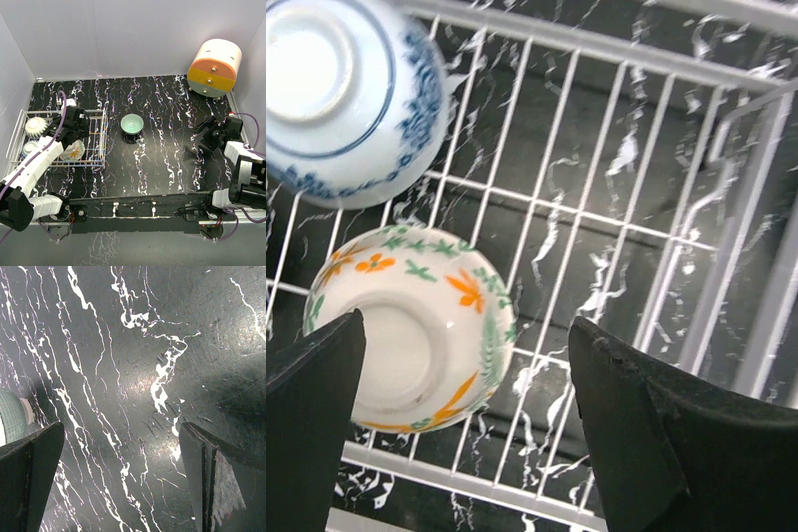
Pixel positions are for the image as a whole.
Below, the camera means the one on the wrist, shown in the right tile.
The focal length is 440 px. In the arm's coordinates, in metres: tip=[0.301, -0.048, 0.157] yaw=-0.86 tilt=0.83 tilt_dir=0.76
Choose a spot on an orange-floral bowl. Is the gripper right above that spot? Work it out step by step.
Orange-floral bowl: pixel (414, 333)
Spot straight below the gripper: (470, 307)
Gap right in the image ≈ -0.025 m
Gap up in the image ≈ -0.011 m
Image right, in the arm's axes = (cos(yaw), sin(yaw)) = (cos(-0.86), sin(-0.86)) = (0.652, -0.758)
Image up, in the arm's axes = (-sin(yaw), cos(yaw)) = (0.758, 0.652)
Move = gap right × image right + gap up × image up = -0.025 × (0.652, -0.758) + (-0.011) × (0.758, 0.652) = (-0.025, 0.012) m
Target = tip + move = (0.301, -0.048) + (-0.025, 0.012) = (0.276, -0.036) m
Distance to move = √((-0.025)² + 0.012²) = 0.028 m
Lined up (within 0.02 m)? 0.028 ≥ 0.02, so no
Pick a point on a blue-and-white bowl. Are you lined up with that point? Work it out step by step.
Blue-and-white bowl: pixel (334, 100)
Spot straight below the gripper: (470, 307)
Gap right in the image ≈ -0.059 m
Gap up in the image ≈ 0.089 m
Image right, in the arm's axes = (cos(yaw), sin(yaw)) = (cos(-0.86), sin(-0.86)) = (0.652, -0.758)
Image up, in the arm's axes = (-sin(yaw), cos(yaw)) = (0.758, 0.652)
Move = gap right × image right + gap up × image up = -0.059 × (0.652, -0.758) + 0.089 × (0.758, 0.652) = (0.029, 0.103) m
Target = tip + move = (0.301, -0.048) + (0.029, 0.103) = (0.330, 0.055) m
Distance to move = √(0.029² + 0.103²) = 0.107 m
Lined up (within 0.02 m)? 0.107 ≥ 0.02, so no
